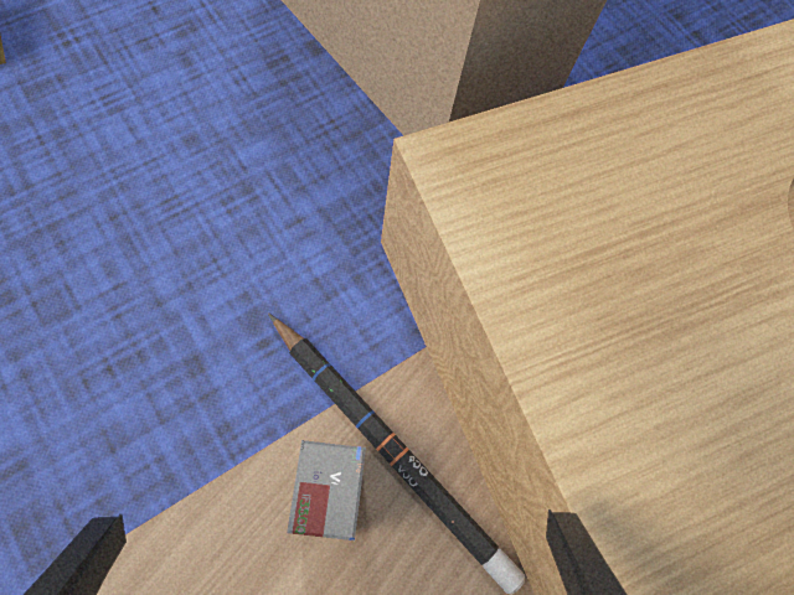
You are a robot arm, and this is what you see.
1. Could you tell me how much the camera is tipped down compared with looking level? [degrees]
69°
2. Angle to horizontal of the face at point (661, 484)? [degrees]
0°
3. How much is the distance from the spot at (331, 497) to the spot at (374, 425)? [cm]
5.5 centimetres
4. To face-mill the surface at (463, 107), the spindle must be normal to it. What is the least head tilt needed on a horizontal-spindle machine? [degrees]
0°
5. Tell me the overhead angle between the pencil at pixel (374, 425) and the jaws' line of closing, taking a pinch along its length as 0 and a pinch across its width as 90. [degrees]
47°
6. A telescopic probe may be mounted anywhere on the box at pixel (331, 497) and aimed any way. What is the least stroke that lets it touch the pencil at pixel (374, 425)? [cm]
0.7 centimetres
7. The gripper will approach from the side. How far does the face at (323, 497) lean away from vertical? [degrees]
90°
